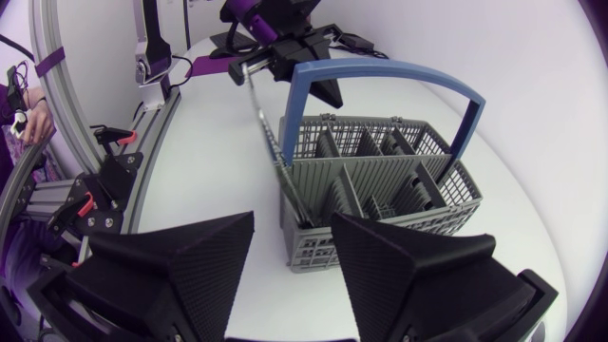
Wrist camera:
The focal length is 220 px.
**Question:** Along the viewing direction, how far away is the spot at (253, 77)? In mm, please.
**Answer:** 631 mm.

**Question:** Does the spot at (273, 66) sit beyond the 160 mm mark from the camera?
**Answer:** Yes

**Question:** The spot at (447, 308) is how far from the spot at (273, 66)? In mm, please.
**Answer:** Around 243 mm.

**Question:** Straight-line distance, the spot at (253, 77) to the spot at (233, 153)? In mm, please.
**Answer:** It comes to 357 mm.

